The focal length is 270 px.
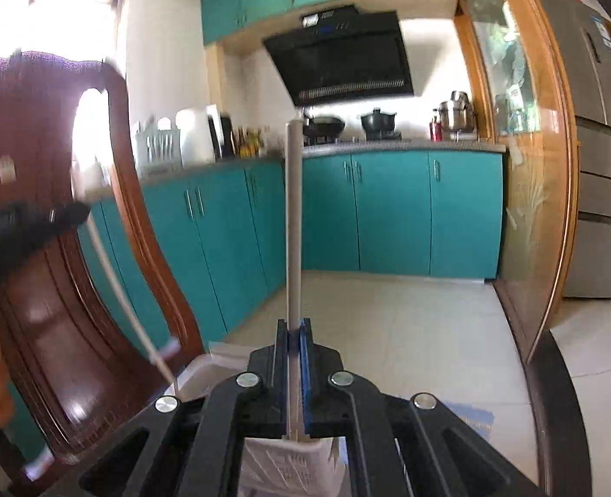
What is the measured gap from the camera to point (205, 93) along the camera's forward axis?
1.544 m

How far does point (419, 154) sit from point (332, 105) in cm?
85.5

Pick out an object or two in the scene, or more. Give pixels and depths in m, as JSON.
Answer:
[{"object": "white basket", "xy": [290, 473], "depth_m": 0.162}, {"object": "teal cabinets", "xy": [390, 209], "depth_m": 1.387}]

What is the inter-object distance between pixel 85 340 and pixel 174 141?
0.885 metres

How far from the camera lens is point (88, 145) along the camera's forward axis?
854 millimetres

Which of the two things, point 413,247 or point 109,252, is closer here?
point 109,252

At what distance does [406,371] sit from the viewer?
0.864 m

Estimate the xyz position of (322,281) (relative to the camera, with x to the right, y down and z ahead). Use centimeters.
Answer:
(10.5, 20.1, 163.0)

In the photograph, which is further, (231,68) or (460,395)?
(231,68)

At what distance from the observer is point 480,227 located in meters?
1.214

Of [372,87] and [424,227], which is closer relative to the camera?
[424,227]

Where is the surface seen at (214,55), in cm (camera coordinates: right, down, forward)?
(-63.0, -139.9, 146.8)

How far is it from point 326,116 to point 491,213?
111.3cm

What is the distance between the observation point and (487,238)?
1.210 meters

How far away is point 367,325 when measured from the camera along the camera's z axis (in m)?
1.171

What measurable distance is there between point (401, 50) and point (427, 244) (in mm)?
1218

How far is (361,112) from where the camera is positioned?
168.1 centimetres

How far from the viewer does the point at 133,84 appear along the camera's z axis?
3.352 ft
